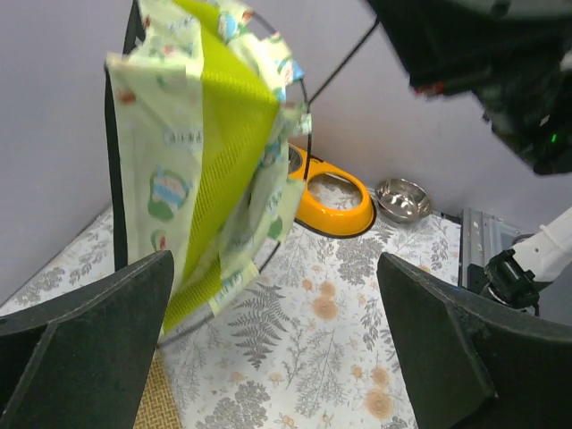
**Need to know how much deeper the spot at (432, 243) is than the spot at (552, 389). (Unit: centimetres)**
~72.5 cm.

**Need to know how much deeper the spot at (364, 150) is than the spot at (218, 394). (Unit: centimetres)**
~36.8 cm.

**Need to know how much deeper the spot at (516, 264) is than the spot at (563, 138). (Unit: centimetres)**
~28.9 cm.

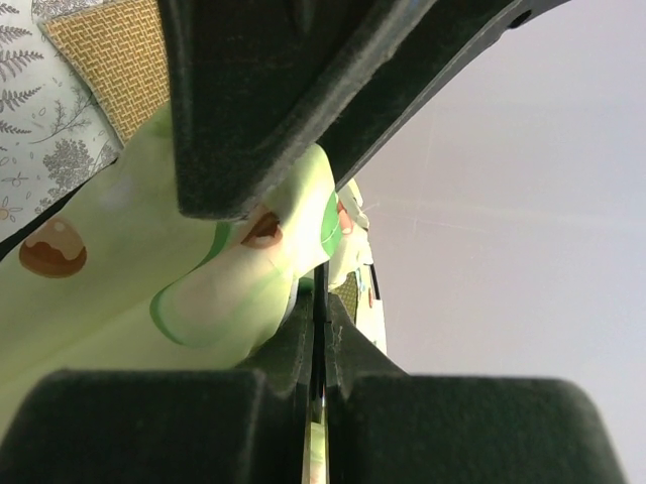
**Need to know how much deeper the spot at (507, 366) is than the spot at (288, 316). (Unit: centimetres)**
~49.3 cm.

**Need to know how much deeper the spot at (157, 224) is than the spot at (323, 76). (Unit: centimetres)**
~5.8 cm.

